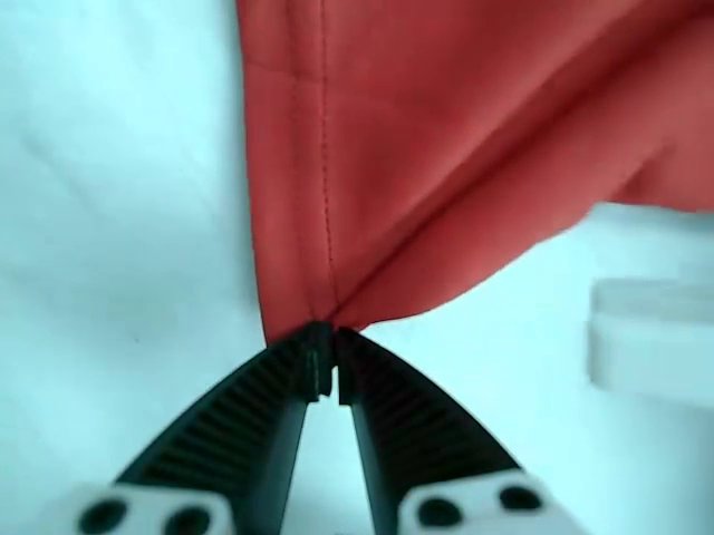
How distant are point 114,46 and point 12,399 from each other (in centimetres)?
11.4

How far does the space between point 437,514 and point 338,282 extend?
0.07 meters

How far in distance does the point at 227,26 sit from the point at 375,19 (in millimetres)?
34

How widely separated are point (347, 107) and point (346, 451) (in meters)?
0.11

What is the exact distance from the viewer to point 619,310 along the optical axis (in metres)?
0.15

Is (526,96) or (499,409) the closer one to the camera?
(526,96)

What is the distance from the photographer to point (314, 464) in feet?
0.56

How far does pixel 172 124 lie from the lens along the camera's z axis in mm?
126

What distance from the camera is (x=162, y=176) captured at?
13.1 centimetres

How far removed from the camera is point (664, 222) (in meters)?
0.14

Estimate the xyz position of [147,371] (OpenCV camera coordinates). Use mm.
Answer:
(-64, 32, 155)

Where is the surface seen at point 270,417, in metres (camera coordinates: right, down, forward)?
(-0.016, 0.029, 0.096)

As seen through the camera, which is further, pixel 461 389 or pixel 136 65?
pixel 461 389

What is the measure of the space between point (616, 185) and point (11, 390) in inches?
7.30

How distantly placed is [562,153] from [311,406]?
4.07 inches

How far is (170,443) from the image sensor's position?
0.290ft

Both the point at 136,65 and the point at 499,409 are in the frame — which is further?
the point at 499,409

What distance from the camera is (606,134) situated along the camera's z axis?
121mm

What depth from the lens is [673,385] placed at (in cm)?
15.7

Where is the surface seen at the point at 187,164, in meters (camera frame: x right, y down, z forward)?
(-0.043, -0.027, 0.130)

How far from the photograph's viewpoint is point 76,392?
0.16 meters
